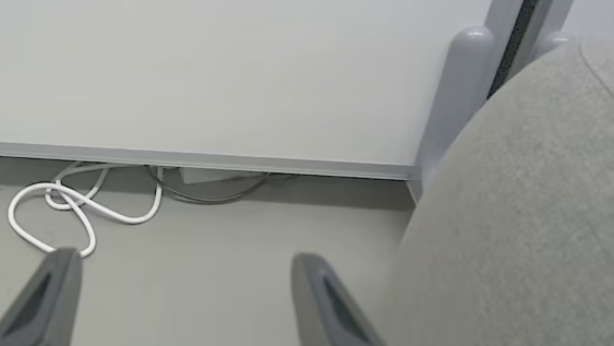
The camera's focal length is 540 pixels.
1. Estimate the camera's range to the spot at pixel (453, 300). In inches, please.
Roughly 10.8 inches.
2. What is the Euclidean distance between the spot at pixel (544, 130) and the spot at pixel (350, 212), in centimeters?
Roughly 45.8 centimeters.
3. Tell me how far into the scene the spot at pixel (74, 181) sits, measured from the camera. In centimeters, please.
Roughly 67.8 centimeters.
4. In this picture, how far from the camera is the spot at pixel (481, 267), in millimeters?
Roughly 255 millimeters.
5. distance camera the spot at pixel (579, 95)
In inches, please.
Roughly 10.3 inches.
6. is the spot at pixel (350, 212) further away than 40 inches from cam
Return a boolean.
False
